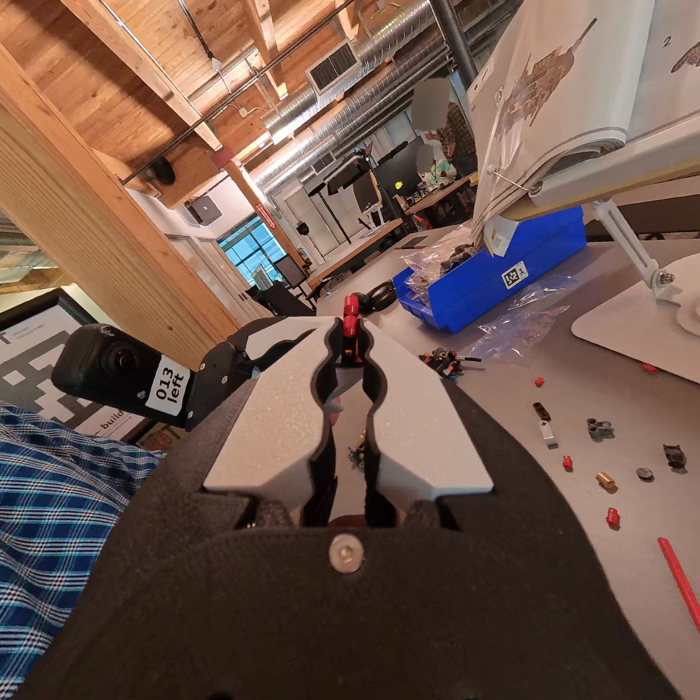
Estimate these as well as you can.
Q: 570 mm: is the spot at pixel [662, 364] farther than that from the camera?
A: nope
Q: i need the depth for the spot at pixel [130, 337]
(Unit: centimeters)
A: about 19.3 cm
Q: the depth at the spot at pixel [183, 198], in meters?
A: about 4.861 m
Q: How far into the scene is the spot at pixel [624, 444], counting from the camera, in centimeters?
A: about 22.6 cm
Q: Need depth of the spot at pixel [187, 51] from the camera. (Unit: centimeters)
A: about 324.3 cm
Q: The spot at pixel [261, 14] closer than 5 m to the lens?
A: yep
